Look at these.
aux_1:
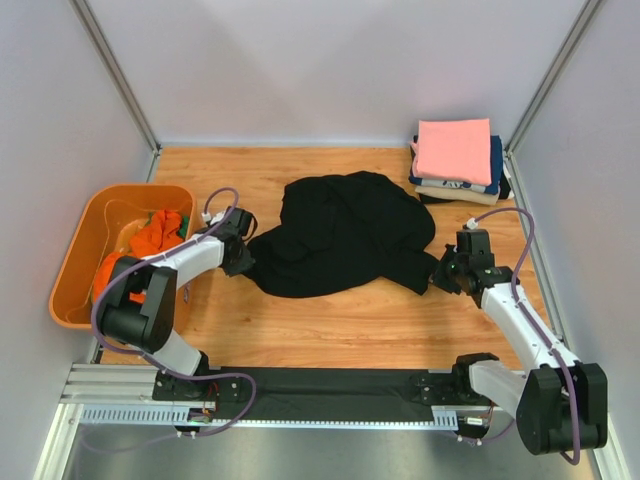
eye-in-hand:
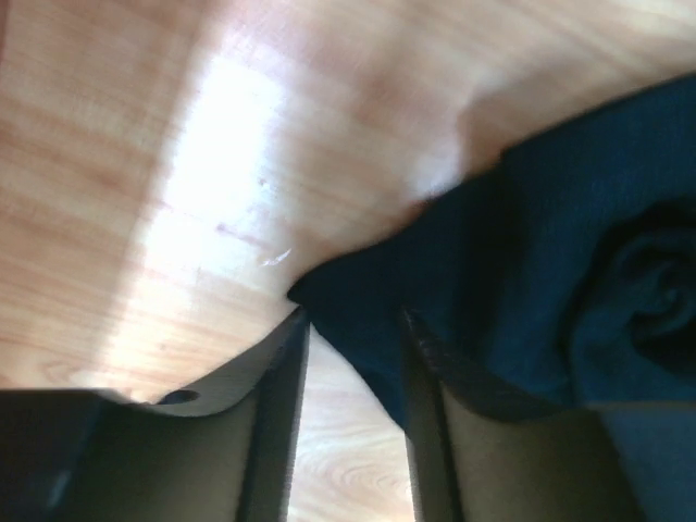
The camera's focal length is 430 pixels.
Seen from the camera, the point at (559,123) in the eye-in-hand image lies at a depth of 12.6cm.
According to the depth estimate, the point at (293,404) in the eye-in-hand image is 11.8cm from the camera.
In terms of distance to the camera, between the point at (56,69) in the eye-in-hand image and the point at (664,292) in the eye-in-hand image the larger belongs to the point at (664,292) in the eye-in-hand image.
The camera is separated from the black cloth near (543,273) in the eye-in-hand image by 13.4cm.
